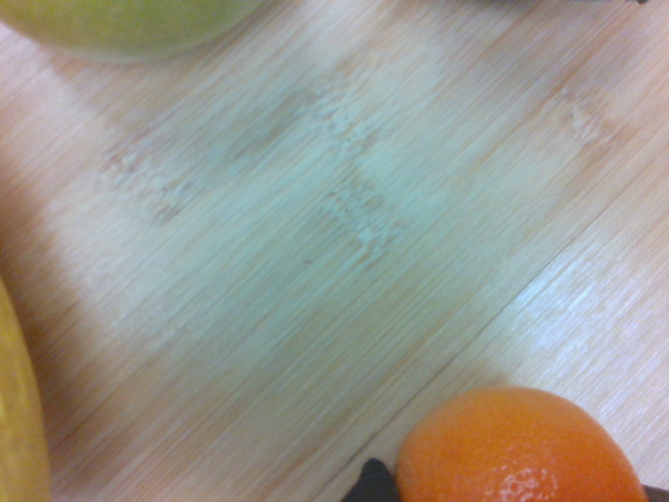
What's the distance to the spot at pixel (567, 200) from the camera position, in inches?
about 6.6in
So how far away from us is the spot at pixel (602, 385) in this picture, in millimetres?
about 166mm
